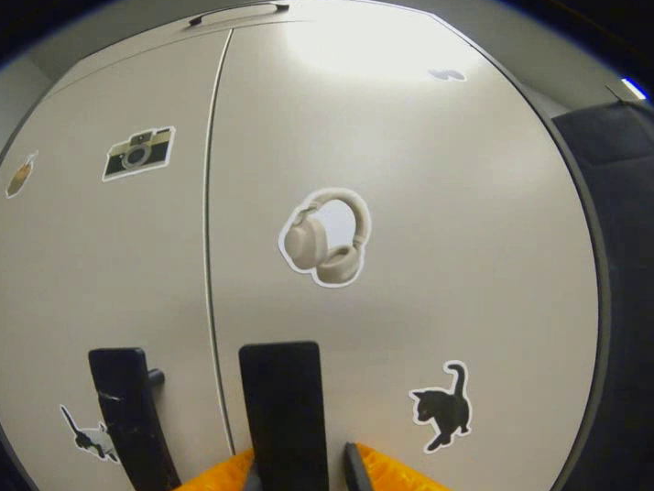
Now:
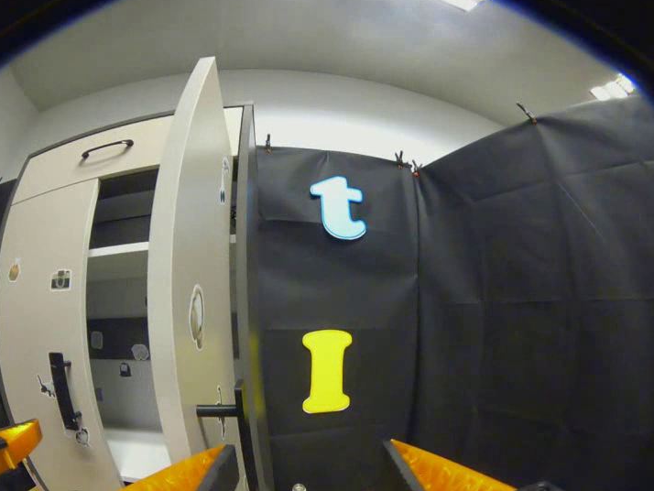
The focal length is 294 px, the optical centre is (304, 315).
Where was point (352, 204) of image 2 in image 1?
hidden
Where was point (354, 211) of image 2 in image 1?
hidden
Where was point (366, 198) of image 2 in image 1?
hidden
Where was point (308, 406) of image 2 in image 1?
hidden
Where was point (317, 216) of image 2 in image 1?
hidden
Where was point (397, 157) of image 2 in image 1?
hidden
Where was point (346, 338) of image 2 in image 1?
hidden
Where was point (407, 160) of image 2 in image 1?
hidden
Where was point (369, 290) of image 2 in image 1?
hidden
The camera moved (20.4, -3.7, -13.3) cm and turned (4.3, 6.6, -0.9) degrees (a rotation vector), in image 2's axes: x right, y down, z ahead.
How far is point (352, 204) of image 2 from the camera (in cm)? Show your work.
Match in image 1: hidden, so can't triangulate
Depth ~ 104.2 cm
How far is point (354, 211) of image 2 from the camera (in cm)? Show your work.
Match in image 1: hidden, so can't triangulate
Depth ~ 104.1 cm
